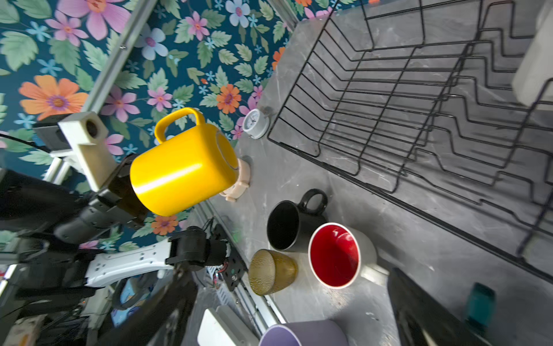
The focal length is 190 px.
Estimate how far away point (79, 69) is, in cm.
49.7
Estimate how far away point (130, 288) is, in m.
0.737
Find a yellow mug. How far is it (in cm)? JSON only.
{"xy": [182, 171], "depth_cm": 20.6}
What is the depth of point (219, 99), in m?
0.729
